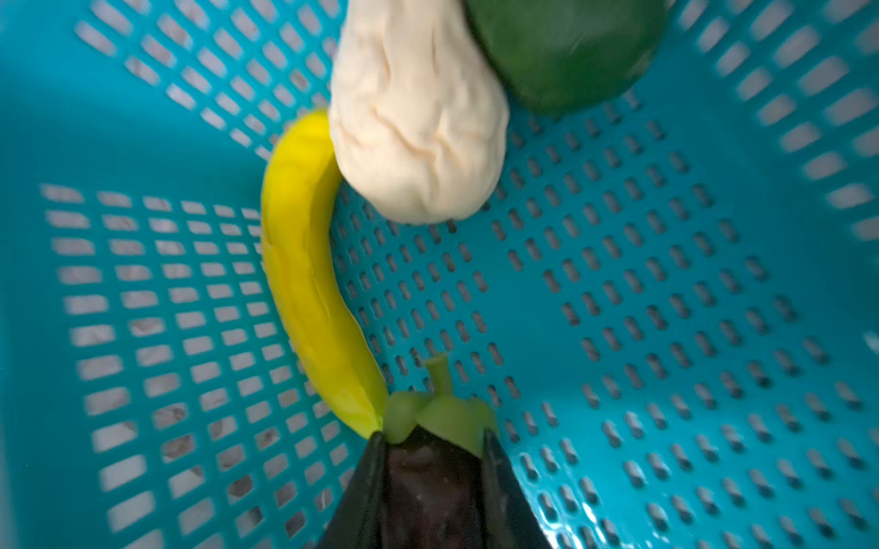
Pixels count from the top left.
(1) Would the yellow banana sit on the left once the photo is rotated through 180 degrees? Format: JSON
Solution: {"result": "no"}
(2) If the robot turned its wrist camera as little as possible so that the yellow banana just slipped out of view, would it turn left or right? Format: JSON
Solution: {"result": "right"}
